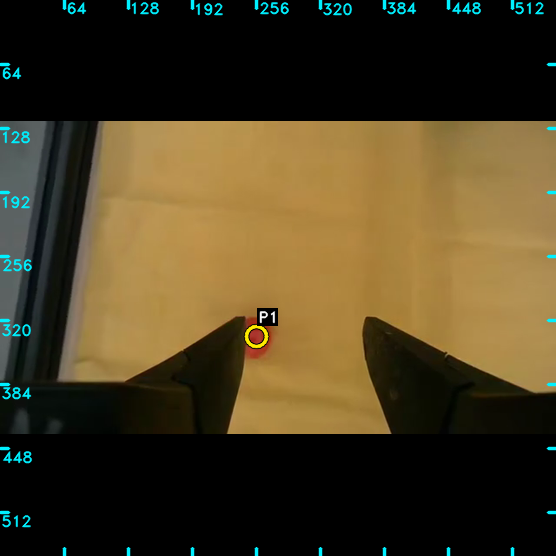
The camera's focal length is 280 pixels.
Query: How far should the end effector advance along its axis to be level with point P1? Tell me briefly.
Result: Looks like 0.055 m.
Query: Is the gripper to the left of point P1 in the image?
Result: No.
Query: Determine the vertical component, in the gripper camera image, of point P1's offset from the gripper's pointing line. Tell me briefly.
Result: About 0.037 m down.
